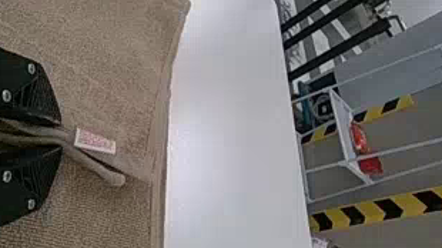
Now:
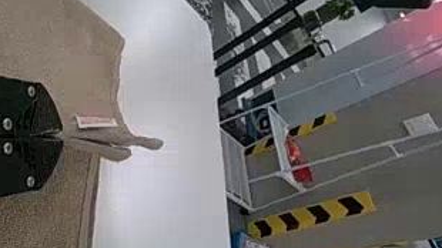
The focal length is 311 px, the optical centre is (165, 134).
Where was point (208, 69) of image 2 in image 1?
[277, 44]
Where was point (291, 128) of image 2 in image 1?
[356, 114]
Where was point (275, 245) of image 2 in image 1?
[336, 240]
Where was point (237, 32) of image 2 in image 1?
[292, 11]
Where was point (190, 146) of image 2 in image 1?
[263, 130]
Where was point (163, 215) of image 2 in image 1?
[238, 210]
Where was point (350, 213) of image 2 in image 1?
[429, 209]
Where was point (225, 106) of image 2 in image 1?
hidden
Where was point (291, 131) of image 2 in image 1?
[356, 117]
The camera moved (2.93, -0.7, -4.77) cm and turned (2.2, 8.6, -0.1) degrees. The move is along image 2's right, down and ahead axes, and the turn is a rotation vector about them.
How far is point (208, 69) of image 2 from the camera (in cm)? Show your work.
Same point in image 1: (277, 44)
Lens distortion: small
With the camera's turn undone = (277, 44) rotated by (-2.2, -8.6, 0.1) degrees = (226, 60)
Parallax in x = 226 - 208 = 18 px
Pixels from centre = 226 - 165 = 61 px
Depth = (focal length × move right - pixels from centre × move ahead) / parallax = (311 × 2.93 - 61 × (-4.77)) / 18 = (911.23 - (-290.97)) / 18 = 1202.2 / 18 = 66.8 cm
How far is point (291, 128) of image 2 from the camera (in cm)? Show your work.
Same point in image 1: (356, 114)
Lens distortion: small
With the camera's turn undone = (356, 114) rotated by (-2.2, -8.6, 0.1) degrees = (297, 127)
Parallax in x = 297 - 291 = 6 px, too small to triangulate
Depth by eye ≈ 232.7 cm
